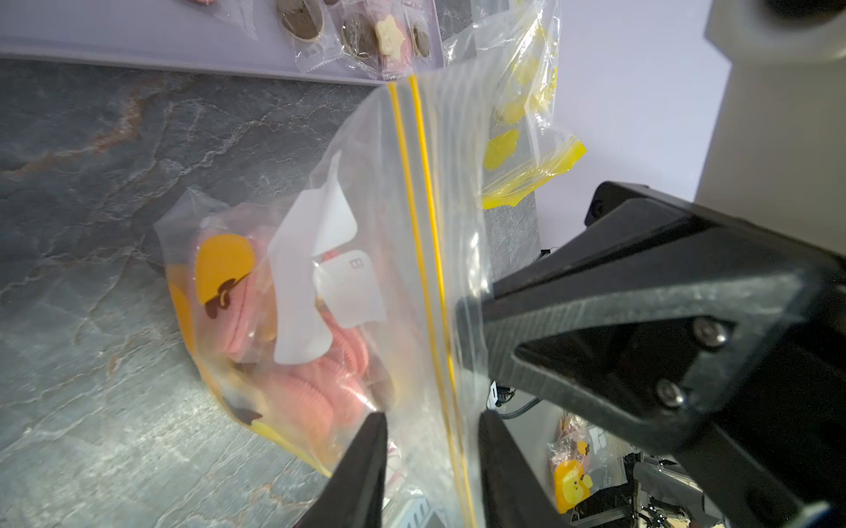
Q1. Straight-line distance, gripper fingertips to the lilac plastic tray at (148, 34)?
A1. roughly 225 millimetres

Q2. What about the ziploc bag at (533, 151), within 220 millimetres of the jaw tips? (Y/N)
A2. N

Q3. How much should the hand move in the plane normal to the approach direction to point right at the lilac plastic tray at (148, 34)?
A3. left: 145 millimetres and up: 117 millimetres

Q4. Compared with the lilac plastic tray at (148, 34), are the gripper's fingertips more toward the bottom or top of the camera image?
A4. bottom

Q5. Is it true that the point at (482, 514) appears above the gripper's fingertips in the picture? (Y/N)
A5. N

